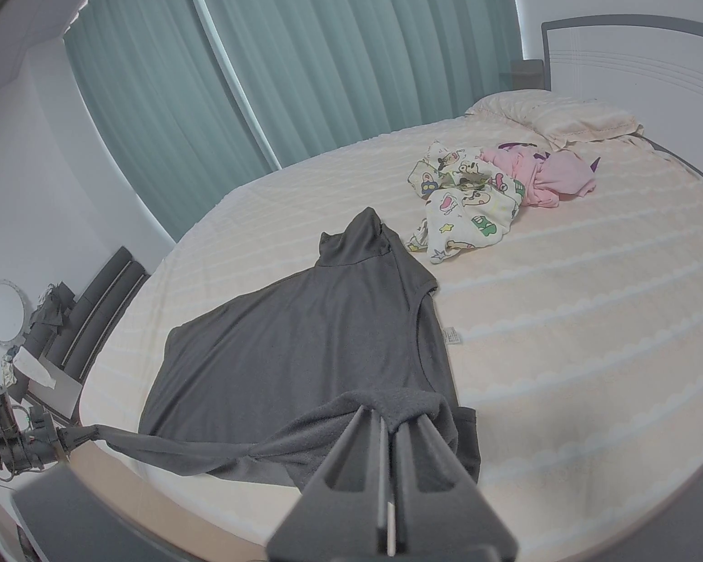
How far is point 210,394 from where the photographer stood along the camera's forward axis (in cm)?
33.6

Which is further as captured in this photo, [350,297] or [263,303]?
[263,303]

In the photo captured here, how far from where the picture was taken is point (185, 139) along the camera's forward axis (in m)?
1.455

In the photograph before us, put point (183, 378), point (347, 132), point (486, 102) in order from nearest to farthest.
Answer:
1. point (183, 378)
2. point (486, 102)
3. point (347, 132)

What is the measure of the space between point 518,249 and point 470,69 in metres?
1.517

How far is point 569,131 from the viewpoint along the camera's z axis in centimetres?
44.3

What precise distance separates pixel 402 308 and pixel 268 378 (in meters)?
0.214

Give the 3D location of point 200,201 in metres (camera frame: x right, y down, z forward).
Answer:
(-1.357, -0.695, 1.874)

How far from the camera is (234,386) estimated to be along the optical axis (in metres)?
0.331

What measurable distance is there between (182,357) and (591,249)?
2.509ft

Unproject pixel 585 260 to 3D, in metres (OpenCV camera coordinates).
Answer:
(0.337, -0.031, 0.241)

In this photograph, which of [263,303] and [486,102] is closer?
[263,303]

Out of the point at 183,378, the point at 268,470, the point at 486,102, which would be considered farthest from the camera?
the point at 486,102

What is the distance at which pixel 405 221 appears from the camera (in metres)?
0.461

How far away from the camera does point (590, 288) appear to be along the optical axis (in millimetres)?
215

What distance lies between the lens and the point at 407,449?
5.9 cm

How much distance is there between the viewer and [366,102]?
1266 mm

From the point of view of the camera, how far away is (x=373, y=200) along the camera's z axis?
57.6cm

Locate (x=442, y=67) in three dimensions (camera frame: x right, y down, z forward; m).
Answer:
(0.504, -1.291, 1.039)

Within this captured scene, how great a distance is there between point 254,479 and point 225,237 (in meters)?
0.793

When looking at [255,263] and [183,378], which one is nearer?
[183,378]

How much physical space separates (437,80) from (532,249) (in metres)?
1.447

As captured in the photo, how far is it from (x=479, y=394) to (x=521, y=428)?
0.182 ft
